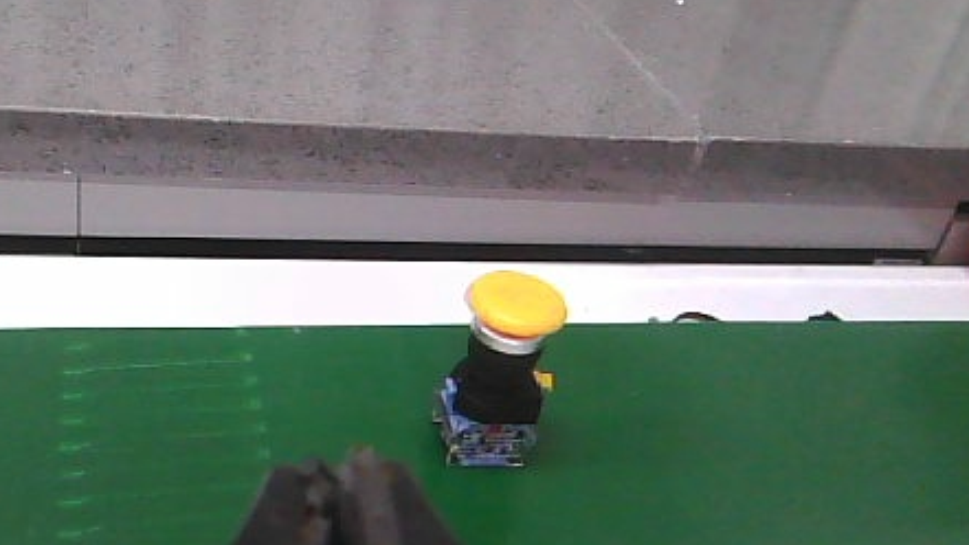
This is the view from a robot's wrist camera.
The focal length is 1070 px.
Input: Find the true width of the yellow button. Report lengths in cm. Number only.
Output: 3.6
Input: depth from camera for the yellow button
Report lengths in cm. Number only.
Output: 39.2
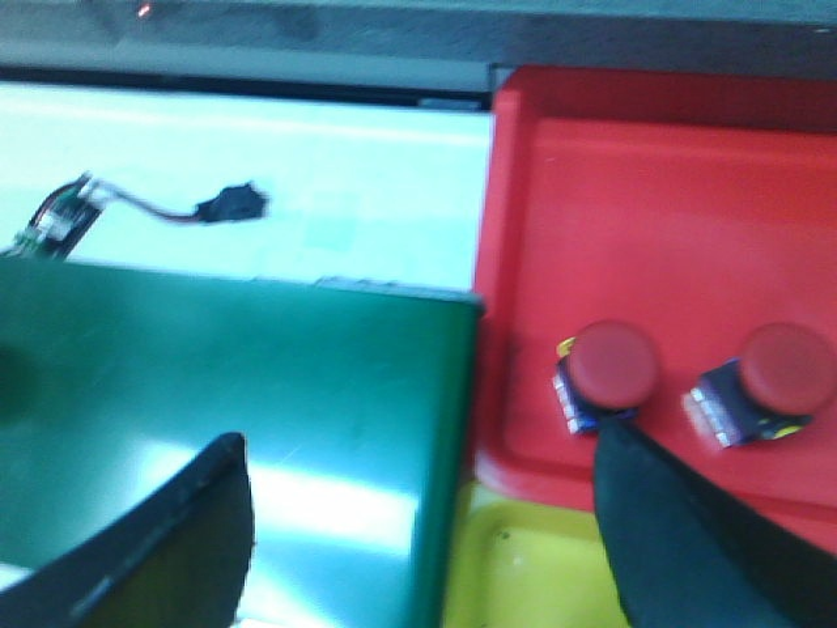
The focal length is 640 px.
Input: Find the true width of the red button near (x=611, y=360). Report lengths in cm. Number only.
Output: 3.6
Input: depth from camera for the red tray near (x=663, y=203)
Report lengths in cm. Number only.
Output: 37.2
